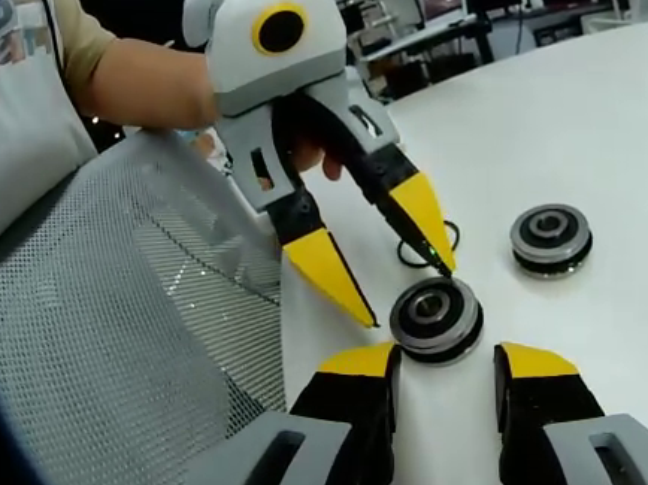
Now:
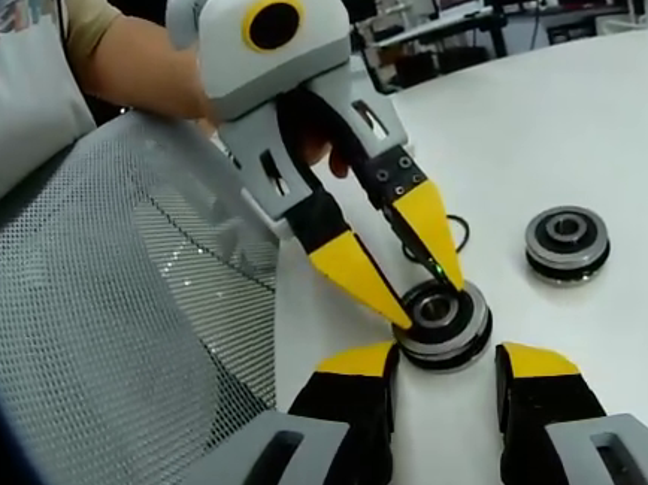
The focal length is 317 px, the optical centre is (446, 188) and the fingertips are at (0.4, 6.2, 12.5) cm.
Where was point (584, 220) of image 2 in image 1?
[565, 215]
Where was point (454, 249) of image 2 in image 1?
[449, 248]
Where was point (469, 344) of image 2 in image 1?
[461, 337]
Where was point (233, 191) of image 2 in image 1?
[234, 211]
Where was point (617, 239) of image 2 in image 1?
[600, 232]
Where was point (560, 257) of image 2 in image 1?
[544, 252]
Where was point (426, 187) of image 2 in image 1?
[420, 178]
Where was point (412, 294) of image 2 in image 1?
[409, 293]
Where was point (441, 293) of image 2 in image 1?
[434, 291]
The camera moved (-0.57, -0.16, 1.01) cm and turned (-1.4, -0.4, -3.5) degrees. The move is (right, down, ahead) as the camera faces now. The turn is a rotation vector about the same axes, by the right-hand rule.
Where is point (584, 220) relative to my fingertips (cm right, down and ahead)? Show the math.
In image 1: (565, 215)
Lens distortion: too large to triangulate
Estimated depth ≈ 14.8 cm
Right of the camera ≈ 6.9 cm
Down from the camera ≈ 1.6 cm
Offset = (right, down, depth) - fingertips = (6.9, 1.6, 14.8) - (0.4, 6.2, 12.5) = (6.5, -4.6, 2.3) cm
Would the fingertips close on that exact spot? no
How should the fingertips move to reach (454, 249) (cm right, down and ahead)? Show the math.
In image 1: (449, 248)
Lens distortion: small
Without the rotation = (449, 248) rotated by (1.4, 0.4, 3.5) degrees = (448, 240)
Parallax in y = 240 - 249 = -9 px, too small to triangulate
Estimated depth ≈ 13.1 cm
Right of the camera = (x - centre x) · depth / focal length = (454 - 446) · 13.1 / 317 = 0.3 cm
Down from the camera = (y - centre y) · depth / focal length = (249 - 188) · 13.1 / 317 = 2.5 cm
Offset = (right, down, depth) - fingertips = (0.3, 2.5, 13.1) - (0.4, 6.2, 12.5) = (-0.1, -3.7, 0.6) cm
Would the fingertips close on that exact spot? no
